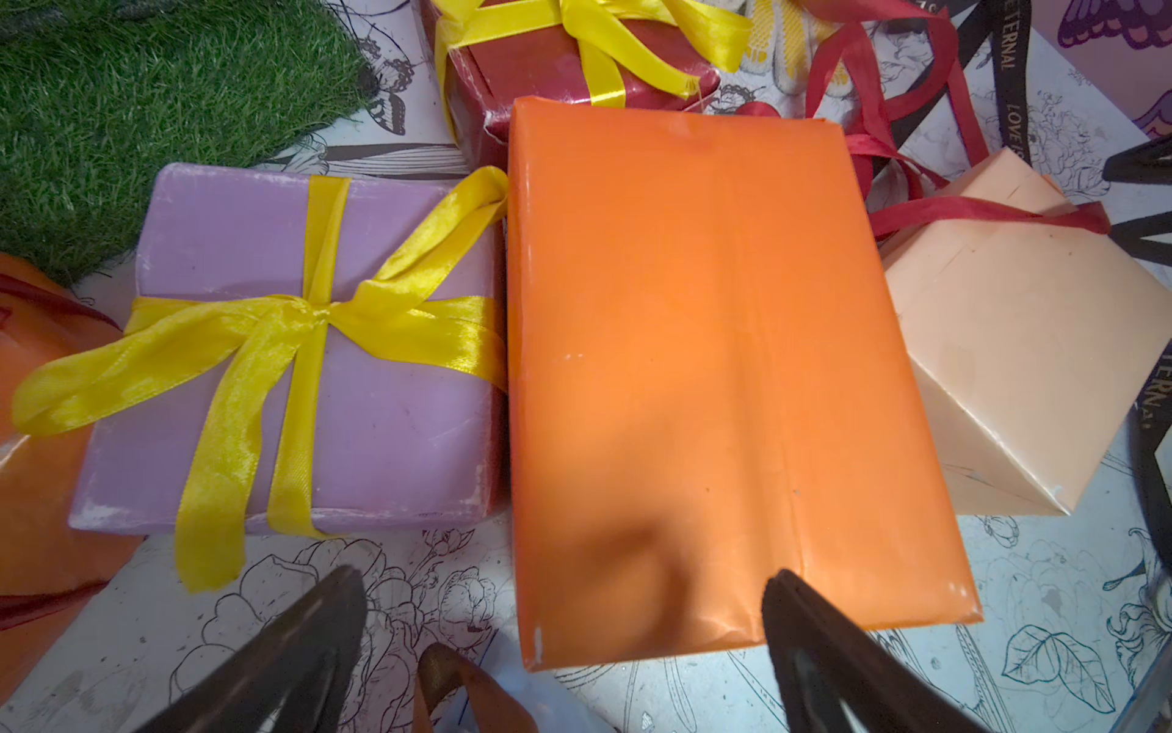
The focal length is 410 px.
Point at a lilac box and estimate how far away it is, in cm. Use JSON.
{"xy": [409, 421], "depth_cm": 14.7}
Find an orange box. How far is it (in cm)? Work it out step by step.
Location: (722, 438)
Opposite edges: (693, 115), (752, 644)
Size in pixels = sqrt((752 - 693)**2 + (644 - 115)**2) = 532 px
Physical size ~ 16.7 cm
Distance = focal length * physical size / size in pixels = 410 * 16.7 / 532 = 12.9 cm
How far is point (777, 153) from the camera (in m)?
0.161
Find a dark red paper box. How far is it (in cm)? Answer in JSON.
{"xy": [531, 65], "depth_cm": 20.1}
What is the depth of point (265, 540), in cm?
19.8
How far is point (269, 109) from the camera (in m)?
0.250
